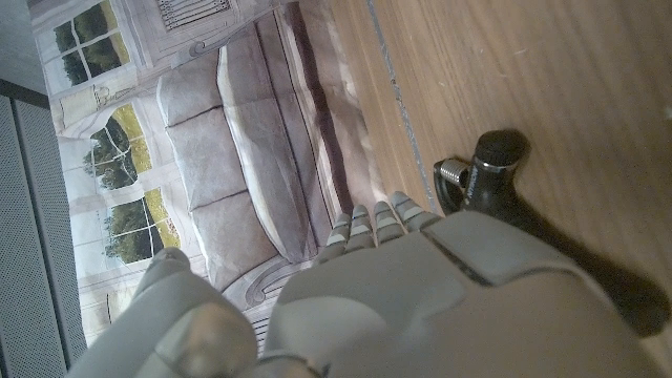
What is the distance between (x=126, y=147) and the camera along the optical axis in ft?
1.949

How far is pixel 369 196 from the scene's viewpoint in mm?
574

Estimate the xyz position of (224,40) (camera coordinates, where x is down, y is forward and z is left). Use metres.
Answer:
(-0.350, 0.582, 0.264)

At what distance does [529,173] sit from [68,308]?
950mm

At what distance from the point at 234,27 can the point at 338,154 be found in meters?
0.413

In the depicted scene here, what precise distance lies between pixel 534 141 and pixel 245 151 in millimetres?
509

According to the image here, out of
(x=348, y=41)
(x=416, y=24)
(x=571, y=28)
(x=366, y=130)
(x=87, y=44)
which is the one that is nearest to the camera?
(x=571, y=28)

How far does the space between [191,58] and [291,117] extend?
0.327 m

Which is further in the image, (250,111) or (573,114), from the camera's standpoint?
(250,111)

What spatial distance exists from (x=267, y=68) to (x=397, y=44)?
0.376 metres

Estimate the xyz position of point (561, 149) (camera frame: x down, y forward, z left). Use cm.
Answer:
(-2.0, 11.6, -11.4)

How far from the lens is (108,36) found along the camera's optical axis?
637 mm

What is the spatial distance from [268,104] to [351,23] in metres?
0.235

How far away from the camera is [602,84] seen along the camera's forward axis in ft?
0.307

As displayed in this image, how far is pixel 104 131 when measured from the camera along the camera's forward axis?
23.35 inches

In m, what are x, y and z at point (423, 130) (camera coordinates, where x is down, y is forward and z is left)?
(-0.066, 0.264, -0.104)

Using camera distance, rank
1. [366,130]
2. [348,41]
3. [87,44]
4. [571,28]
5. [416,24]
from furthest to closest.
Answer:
[87,44] → [366,130] → [348,41] → [416,24] → [571,28]

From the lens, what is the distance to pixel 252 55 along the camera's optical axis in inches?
21.45

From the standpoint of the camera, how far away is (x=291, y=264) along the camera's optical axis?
57.9 cm

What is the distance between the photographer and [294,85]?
1.852 ft

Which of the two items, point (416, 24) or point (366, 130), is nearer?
point (416, 24)

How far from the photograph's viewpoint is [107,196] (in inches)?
24.62

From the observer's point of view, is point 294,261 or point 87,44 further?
point 87,44
